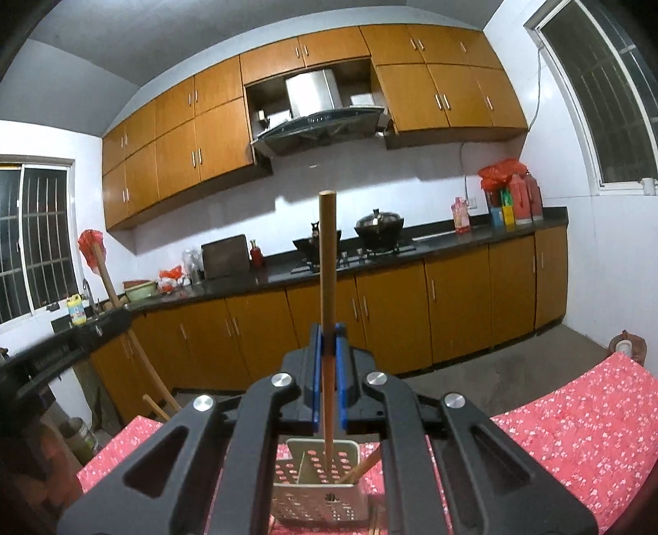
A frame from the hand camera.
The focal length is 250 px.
The image puts the upright chopstick at <328, 255> at a depth of 0.09 metres.
The surface at <163, 154> and the surface at <444, 89> differ in depth, and the closer of them is the surface at <444, 89>.
The depth of the surface at <414, 212> is 1.76 metres.
From the viewpoint of this photo, the surface at <202, 127> is 1.42 metres away.
Of the surface at <477, 386> and the surface at <350, 415>, the lower depth value goes to the surface at <350, 415>.
From the lens, the surface at <331, 185> is about 1.79 metres away.
The Euclidean distance from the upright chopstick at <328, 255> to the surface at <444, 89> measures 1.85 metres.
